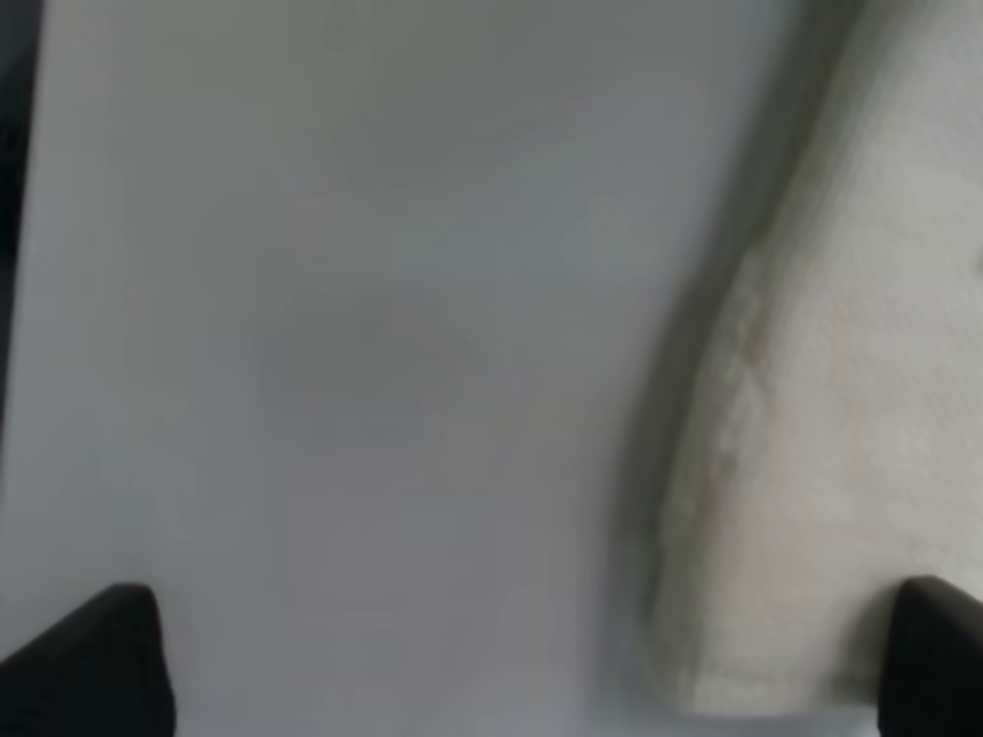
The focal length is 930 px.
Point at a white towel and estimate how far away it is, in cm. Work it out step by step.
Pixel: (827, 476)
Edge pixels: (816, 128), (816, 705)
Apparent span = 705 - 128 = 577 px
True span ≈ 6.9 cm
Depth = focal length * true span / apparent span = 930 * 6.9 / 577 = 11.1 cm
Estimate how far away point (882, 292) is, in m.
0.10
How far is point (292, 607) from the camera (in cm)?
12.2
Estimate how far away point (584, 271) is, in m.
0.11
